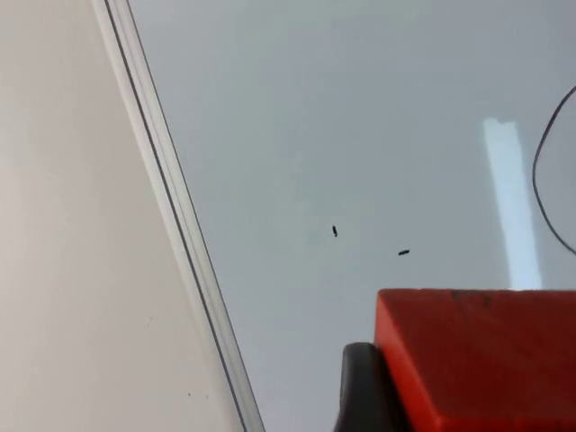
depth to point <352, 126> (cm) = 28.4
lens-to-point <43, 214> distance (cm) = 30.0
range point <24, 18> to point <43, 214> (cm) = 10.2
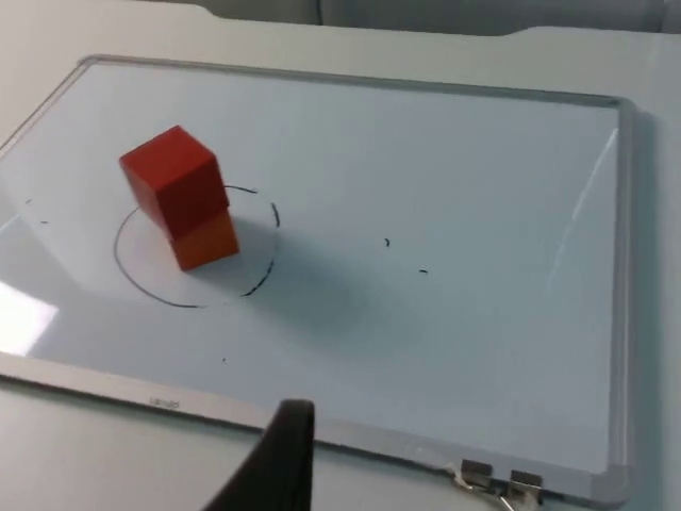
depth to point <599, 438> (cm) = 39.7
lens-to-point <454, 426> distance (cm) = 40.9
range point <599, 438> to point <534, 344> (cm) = 7.4
